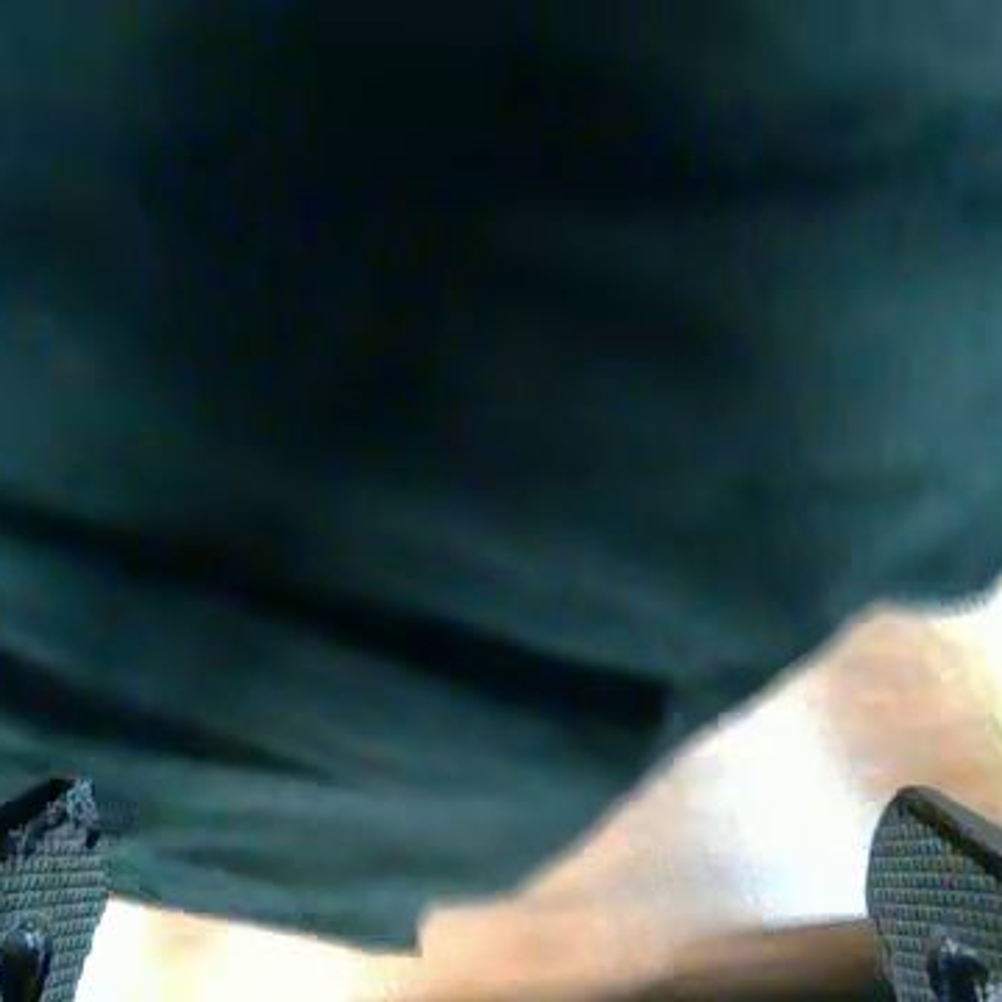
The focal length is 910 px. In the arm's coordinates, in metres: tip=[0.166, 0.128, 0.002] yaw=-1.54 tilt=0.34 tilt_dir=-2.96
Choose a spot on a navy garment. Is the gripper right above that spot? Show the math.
Navy garment: pixel (301, 391)
Going straight down, the gripper lands at: (479, 701)
Gap right in the image: about -0.014 m
Gap up in the image: about 0.047 m
Image right, in the arm's axes = (cos(yaw), sin(yaw)) = (cos(-1.54), sin(-1.54)) = (0.031, -1.000)
Image up, in the arm's axes = (-sin(yaw), cos(yaw)) = (1.000, 0.031)
Move = gap right * image right + gap up * image up = -0.014 * (0.031, -1.000) + 0.047 * (1.000, 0.031) = (0.047, 0.015) m
Target = tip + move = (0.166, 0.128) + (0.047, 0.015) = (0.213, 0.143) m
Length of the move = sqrt(0.047^2 + 0.015^2) = 0.049 m
Lined up (within 0.02 m)? 0.049 >= 0.02, so no
